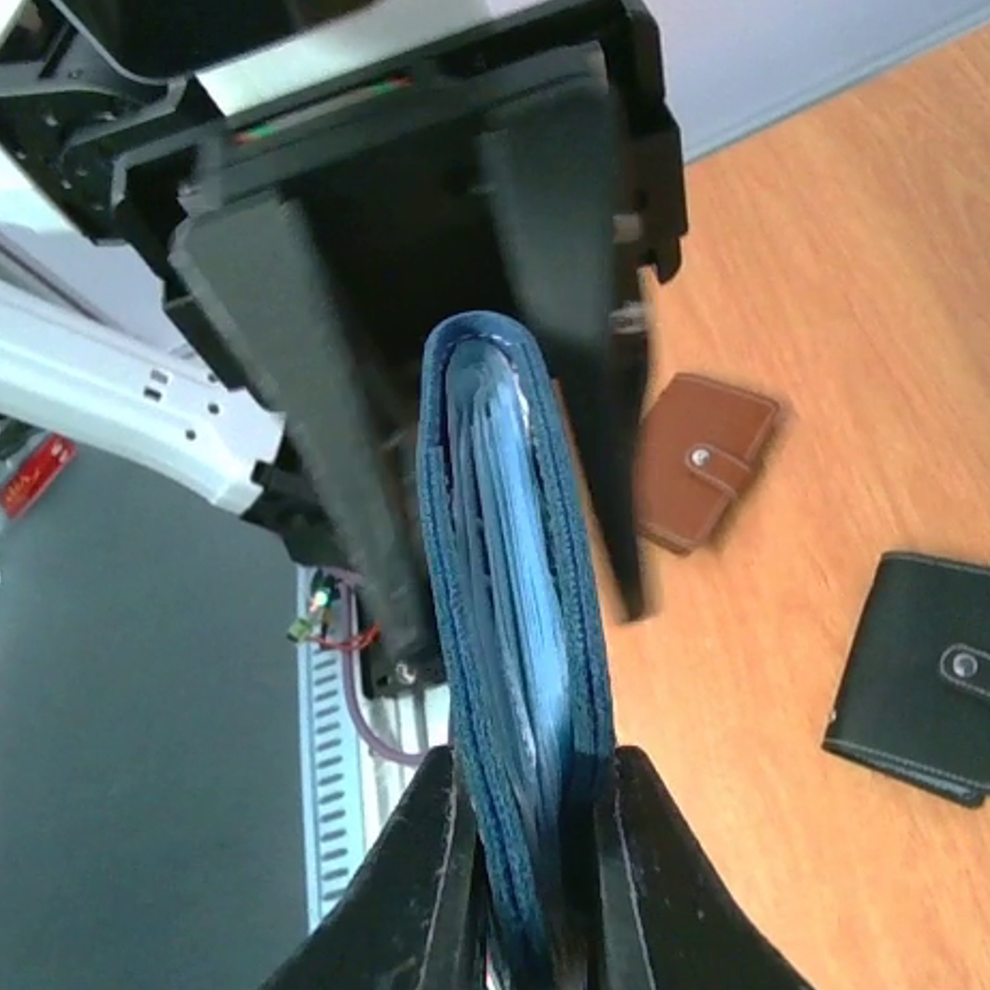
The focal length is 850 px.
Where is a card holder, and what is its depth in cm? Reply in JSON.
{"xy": [937, 684], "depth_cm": 38.7}
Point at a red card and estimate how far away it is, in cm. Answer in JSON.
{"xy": [43, 459], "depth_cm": 79.9}
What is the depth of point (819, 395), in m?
0.503
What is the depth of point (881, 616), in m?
0.414
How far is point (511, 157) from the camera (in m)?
0.127
